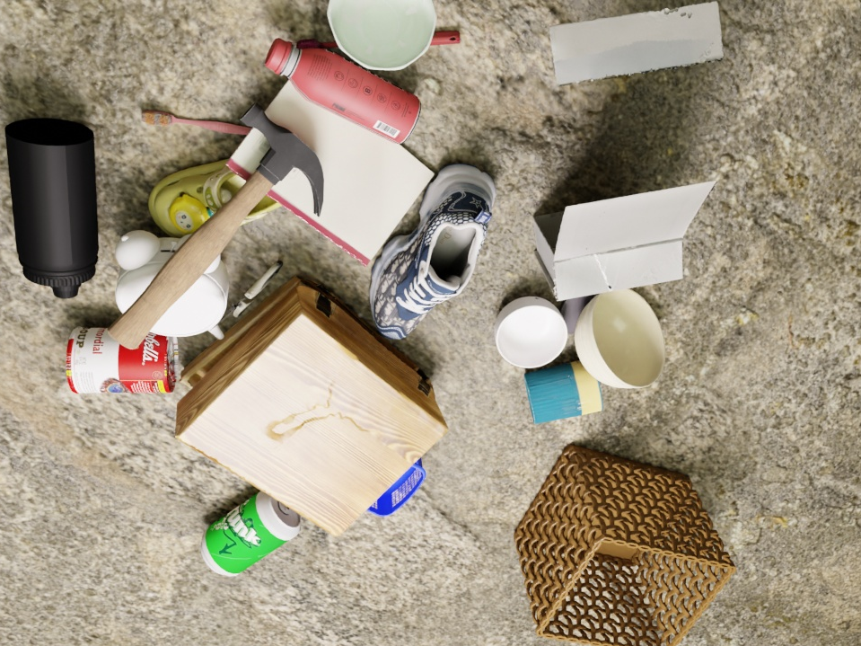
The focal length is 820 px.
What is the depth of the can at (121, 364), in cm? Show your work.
Opposite edges: (65, 360), (179, 360)
True size ≈ 14.8 cm
Apparent size = 179 - 65 = 114 px
Depth = focal length × true size / apparent size = 820 × 14.8 / 114 = 106.5 cm
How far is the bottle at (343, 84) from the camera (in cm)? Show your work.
Opposite edges: (268, 51), (415, 122)
True size ≈ 18.9 cm
Apparent size = √((415 - 268)² + (122 - 51)²) = 163 px
Depth = focal length × true size / apparent size = 820 × 18.9 / 163 = 95.1 cm
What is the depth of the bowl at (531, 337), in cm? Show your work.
Opposite edges: (494, 334), (569, 334)
True size ≈ 10.8 cm
Apparent size = 569 - 494 = 75 px
Depth = focal length × true size / apparent size = 820 × 10.8 / 75 = 118.1 cm
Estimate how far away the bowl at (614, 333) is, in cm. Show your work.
Opposite edges: (623, 289), (623, 388)
True size ≈ 14.3 cm
Apparent size = 388 - 289 = 99 px
Depth = focal length × true size / apparent size = 820 × 14.3 / 99 = 118.4 cm
